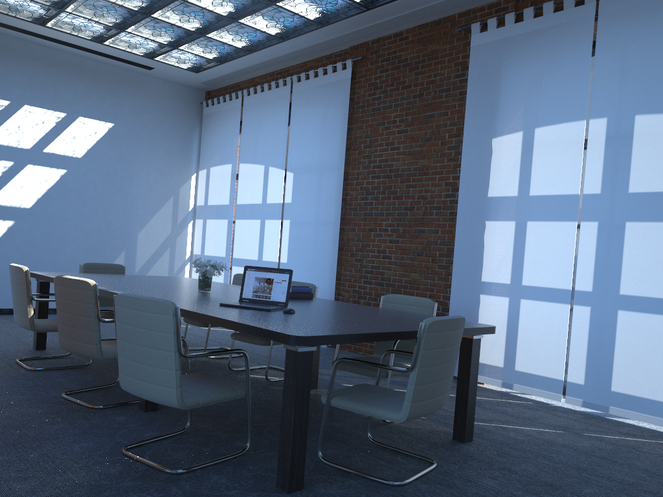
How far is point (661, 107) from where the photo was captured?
4.73 metres

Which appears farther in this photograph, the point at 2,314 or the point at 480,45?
the point at 2,314

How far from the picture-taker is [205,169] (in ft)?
33.0

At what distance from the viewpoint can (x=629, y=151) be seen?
4903 mm

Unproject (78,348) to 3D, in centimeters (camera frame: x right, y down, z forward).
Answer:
(-180, 55, 409)

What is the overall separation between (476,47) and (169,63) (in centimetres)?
505

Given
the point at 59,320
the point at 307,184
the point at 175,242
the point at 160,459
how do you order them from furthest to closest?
the point at 175,242 → the point at 307,184 → the point at 59,320 → the point at 160,459

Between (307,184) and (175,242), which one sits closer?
(307,184)

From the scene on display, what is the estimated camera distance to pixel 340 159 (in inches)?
297

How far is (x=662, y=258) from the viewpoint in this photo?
4678 millimetres

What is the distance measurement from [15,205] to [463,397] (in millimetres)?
7310

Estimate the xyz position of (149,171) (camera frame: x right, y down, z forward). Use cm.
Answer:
(-309, -169, 971)

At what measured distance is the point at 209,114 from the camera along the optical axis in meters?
10.0

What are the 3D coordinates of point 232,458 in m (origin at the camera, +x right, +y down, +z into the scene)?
(-0.57, 1.07, 3.28)

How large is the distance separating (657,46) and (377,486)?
426 cm

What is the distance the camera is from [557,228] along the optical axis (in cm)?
534

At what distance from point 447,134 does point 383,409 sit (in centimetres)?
411

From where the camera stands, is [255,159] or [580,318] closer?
[580,318]

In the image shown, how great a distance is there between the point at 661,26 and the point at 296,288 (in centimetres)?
375

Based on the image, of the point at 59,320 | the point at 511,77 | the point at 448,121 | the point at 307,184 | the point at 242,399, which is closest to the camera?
the point at 59,320

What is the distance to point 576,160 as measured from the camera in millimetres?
5231

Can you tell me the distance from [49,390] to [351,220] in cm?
418

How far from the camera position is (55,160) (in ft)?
28.5
